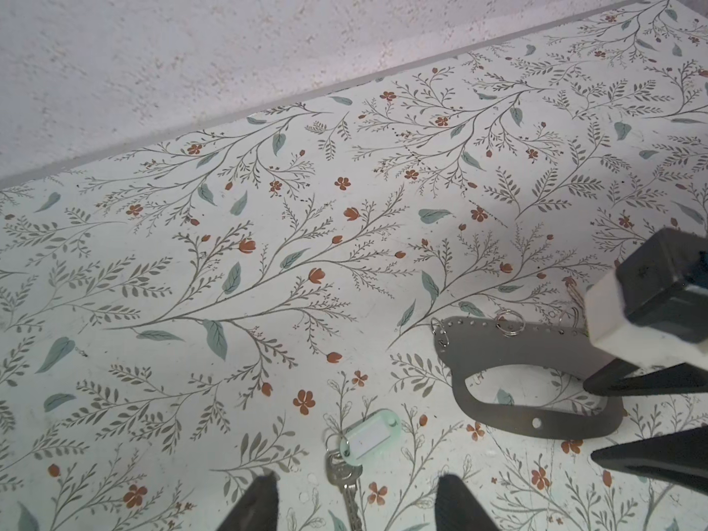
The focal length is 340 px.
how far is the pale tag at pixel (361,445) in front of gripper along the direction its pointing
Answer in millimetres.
Approx. 112 mm.
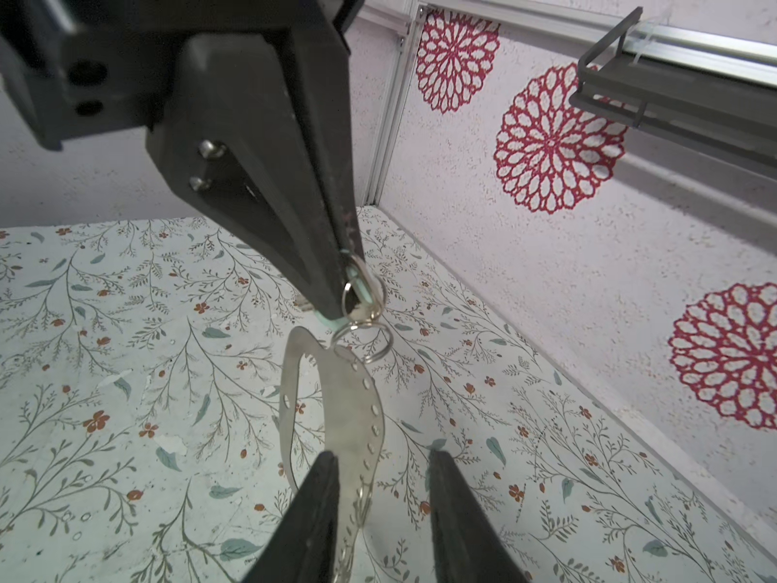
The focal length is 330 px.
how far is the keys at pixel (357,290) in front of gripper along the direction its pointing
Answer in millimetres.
Approx. 36 mm.
